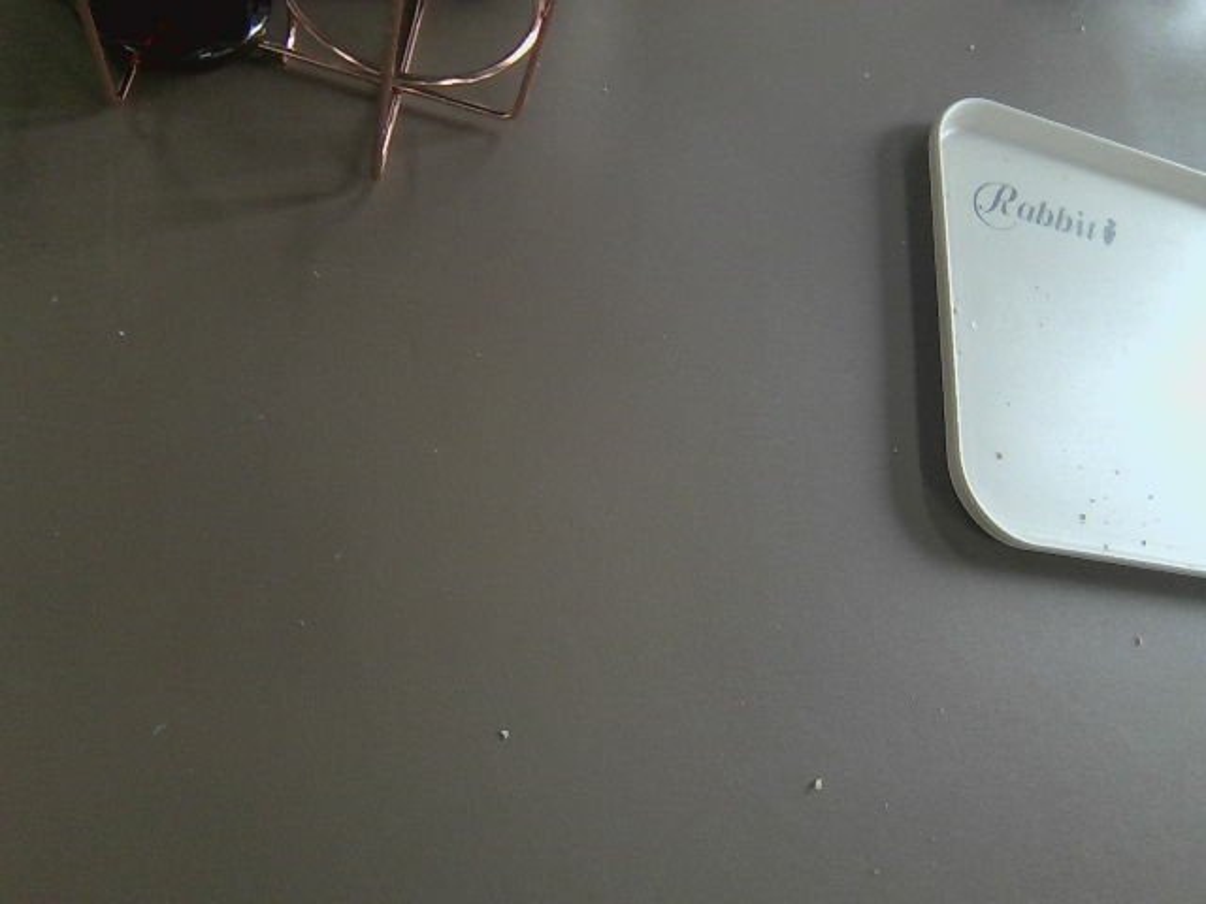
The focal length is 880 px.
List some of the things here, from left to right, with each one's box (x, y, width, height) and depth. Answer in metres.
1. copper wire rack: [75, 0, 481, 179]; 0.330 m
2. white plastic tray: [931, 100, 275, 474]; 0.424 m

